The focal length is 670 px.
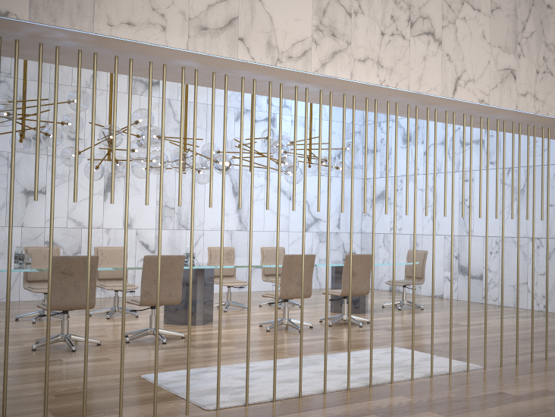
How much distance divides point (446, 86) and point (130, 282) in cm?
833

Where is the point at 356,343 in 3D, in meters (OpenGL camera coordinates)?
(0.93, -1.58, -7.81)

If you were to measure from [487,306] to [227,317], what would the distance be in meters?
4.90

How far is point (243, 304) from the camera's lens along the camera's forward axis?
11.2 metres

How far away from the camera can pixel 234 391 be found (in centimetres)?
539

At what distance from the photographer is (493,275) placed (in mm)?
12194

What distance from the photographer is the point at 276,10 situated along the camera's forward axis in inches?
193

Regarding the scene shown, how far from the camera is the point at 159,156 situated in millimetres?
8614

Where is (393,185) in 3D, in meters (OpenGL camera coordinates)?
(2.53, 0.50, -14.62)

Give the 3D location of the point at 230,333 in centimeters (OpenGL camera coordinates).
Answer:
(-59, -156, -848)

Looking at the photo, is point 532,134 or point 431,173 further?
point 431,173

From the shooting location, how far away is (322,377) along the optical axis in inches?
234

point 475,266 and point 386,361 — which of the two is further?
point 475,266

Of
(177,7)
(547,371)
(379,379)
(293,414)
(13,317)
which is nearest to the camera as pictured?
(177,7)

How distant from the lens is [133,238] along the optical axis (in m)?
12.6

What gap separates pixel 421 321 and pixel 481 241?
11.0ft

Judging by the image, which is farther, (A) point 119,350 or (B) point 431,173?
(B) point 431,173

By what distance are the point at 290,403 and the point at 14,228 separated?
7946 mm

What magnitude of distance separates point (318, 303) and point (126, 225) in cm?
776

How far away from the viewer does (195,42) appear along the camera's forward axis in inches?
179

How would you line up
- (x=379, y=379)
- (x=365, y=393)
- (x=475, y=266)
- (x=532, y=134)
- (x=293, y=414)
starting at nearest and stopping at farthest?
(x=293, y=414) → (x=365, y=393) → (x=379, y=379) → (x=532, y=134) → (x=475, y=266)

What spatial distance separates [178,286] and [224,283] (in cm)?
281

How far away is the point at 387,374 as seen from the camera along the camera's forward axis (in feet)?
19.9
